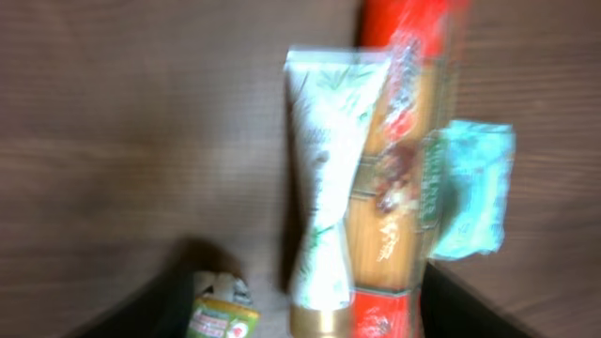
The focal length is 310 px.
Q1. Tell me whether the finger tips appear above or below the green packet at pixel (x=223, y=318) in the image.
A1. above

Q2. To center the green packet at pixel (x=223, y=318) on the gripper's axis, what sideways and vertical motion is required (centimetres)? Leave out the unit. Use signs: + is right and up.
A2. -5.0, -10.2

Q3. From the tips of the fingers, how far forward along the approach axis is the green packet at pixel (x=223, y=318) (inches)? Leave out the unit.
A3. 2.5

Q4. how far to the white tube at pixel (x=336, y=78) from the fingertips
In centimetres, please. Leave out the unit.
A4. 15.7

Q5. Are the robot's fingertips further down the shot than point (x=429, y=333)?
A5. no

